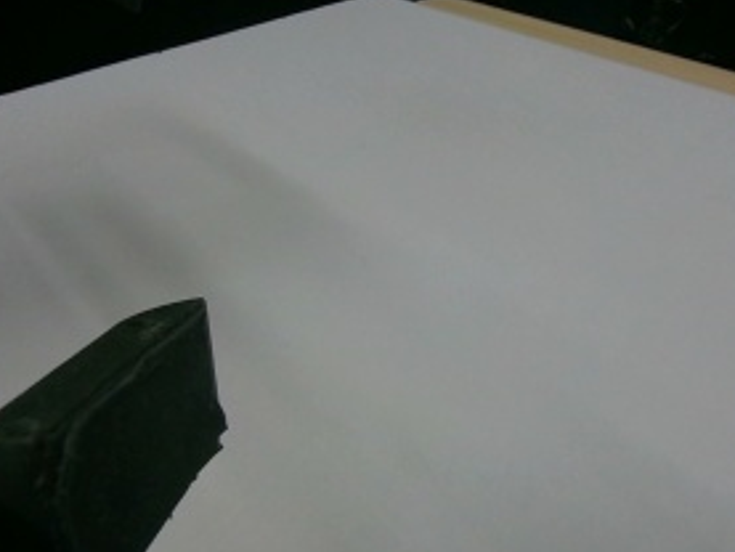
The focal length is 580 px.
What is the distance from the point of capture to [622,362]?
21.5 cm

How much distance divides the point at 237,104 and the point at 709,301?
0.330 meters

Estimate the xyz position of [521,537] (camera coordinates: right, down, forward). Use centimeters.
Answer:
(4.7, 8.0, 17.0)

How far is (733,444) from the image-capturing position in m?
0.183

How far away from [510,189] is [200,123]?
0.216 meters

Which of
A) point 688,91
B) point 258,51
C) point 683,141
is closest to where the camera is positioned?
point 683,141

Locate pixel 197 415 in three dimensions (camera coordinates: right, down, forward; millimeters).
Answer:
(-23, 19, 81)

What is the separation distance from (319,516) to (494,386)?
0.254 ft

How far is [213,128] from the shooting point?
1.293 ft

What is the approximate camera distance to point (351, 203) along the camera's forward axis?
12.41 inches

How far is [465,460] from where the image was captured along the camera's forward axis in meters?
0.191

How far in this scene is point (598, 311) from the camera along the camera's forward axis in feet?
0.775

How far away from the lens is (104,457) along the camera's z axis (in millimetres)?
64

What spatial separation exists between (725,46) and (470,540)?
1977 mm

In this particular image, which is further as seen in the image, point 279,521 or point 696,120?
point 696,120

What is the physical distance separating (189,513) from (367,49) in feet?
1.327

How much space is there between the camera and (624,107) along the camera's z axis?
0.377 m

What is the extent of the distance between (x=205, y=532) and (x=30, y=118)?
35.4 cm

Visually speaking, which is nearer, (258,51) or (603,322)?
(603,322)

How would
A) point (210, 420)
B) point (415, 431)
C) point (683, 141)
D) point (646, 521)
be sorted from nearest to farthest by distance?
point (210, 420), point (646, 521), point (415, 431), point (683, 141)

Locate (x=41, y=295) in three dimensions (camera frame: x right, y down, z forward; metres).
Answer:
(-0.146, 0.009, 0.279)

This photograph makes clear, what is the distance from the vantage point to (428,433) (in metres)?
0.201

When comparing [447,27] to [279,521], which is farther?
[447,27]
